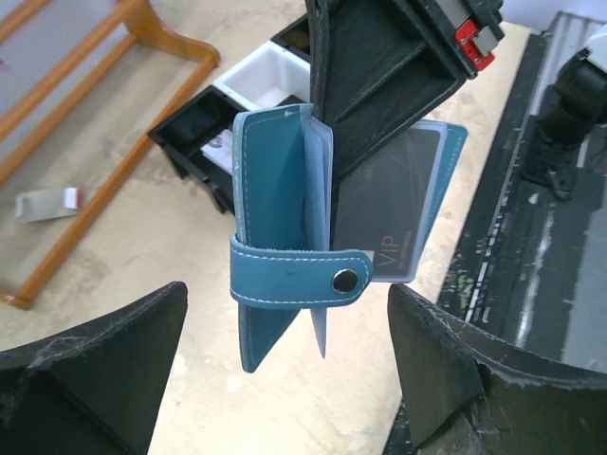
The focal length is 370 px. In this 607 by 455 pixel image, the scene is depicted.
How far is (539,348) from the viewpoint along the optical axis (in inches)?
16.81

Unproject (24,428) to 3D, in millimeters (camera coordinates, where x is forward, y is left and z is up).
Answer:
(63, 49, -34)

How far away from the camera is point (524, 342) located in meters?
0.43

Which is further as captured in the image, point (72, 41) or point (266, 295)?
point (72, 41)

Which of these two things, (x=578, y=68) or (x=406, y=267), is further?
(x=578, y=68)

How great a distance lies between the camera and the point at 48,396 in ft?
0.22

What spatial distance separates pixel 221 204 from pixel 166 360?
395 millimetres

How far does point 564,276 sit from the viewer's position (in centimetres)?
46.3

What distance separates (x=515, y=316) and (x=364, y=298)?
18.4 cm

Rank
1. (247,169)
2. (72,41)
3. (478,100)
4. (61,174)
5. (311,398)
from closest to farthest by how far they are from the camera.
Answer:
(247,169) → (311,398) → (72,41) → (61,174) → (478,100)

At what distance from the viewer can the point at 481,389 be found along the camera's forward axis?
0.07 meters

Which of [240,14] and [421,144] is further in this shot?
[240,14]

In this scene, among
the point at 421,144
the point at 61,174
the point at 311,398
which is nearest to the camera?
the point at 421,144

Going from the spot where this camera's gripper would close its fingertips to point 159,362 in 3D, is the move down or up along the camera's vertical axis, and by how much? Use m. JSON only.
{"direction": "down", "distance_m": 0.018}

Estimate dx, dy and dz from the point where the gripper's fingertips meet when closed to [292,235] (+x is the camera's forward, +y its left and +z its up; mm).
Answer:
(12, -1, 23)

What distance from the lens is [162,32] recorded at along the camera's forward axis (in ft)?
2.11

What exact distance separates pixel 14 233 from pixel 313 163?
56.4cm

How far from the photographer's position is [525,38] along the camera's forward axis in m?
0.67

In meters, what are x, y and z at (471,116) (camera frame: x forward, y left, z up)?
(0.591, -0.264, 0.185)

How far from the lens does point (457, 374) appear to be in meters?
0.08

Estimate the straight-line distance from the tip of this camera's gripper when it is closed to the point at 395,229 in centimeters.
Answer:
8.4

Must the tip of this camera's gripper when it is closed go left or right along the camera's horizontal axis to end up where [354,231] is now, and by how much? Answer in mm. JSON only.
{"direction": "right", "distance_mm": 34}

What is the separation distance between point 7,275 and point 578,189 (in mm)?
800

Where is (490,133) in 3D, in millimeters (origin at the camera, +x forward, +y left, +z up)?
(576, -287, 153)

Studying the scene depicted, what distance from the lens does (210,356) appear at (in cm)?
44.2

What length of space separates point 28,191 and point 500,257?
0.69 meters

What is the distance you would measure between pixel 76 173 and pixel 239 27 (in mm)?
403
